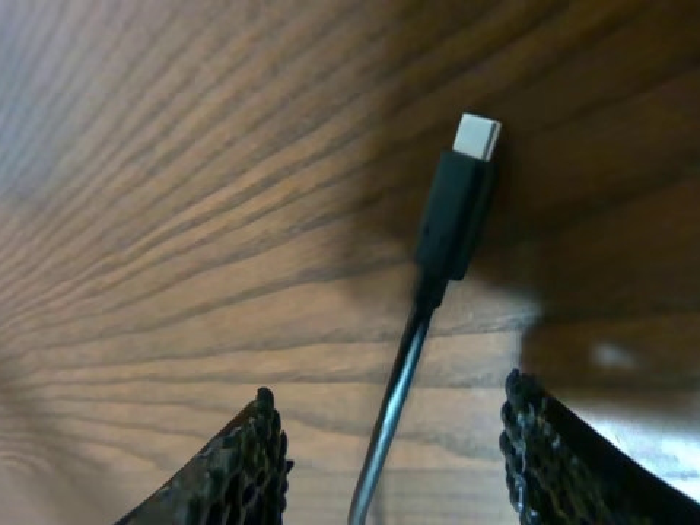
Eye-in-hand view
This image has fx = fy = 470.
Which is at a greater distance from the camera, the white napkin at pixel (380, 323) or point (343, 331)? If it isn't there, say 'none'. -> none
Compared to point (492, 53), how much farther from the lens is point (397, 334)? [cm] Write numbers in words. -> three centimetres
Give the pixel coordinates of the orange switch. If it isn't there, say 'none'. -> none
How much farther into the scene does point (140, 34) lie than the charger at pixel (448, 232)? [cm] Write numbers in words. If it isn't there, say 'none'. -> four centimetres
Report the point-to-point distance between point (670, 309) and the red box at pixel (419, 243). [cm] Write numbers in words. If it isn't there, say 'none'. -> none
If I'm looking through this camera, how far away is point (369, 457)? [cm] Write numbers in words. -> thirteen centimetres
